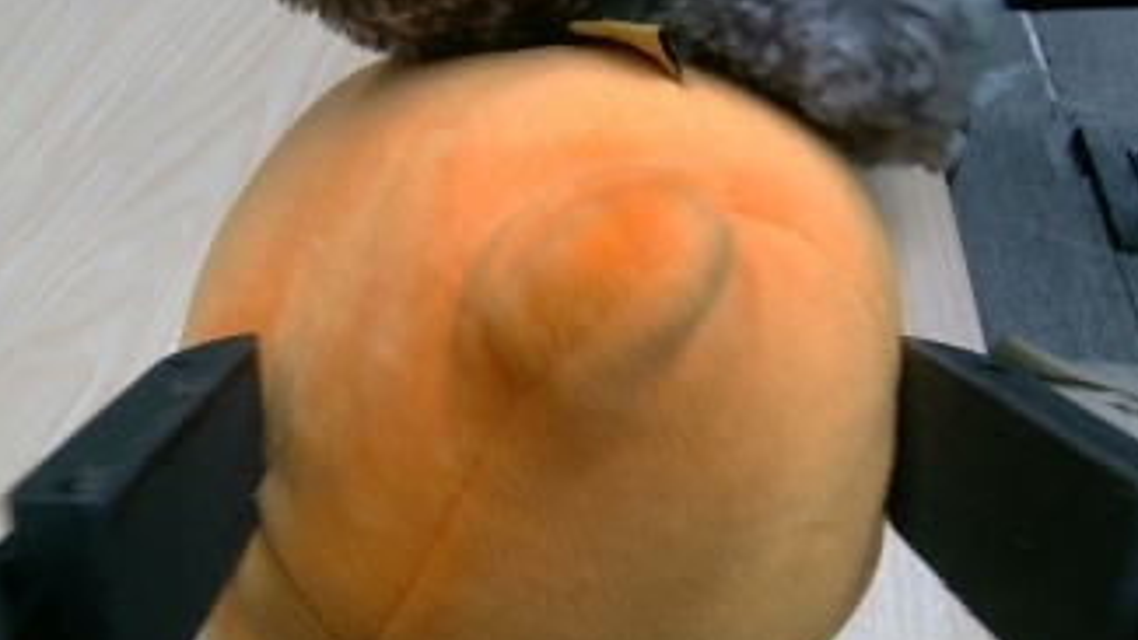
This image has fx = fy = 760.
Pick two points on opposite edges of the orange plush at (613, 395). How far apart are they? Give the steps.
Actual span ≈ 7.2 cm
Opposite edges: (264, 395), (894, 395)
Span in pixels = 894 - 264 = 630 px
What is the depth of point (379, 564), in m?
0.079
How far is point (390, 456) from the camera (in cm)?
7.8
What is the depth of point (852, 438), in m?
0.080
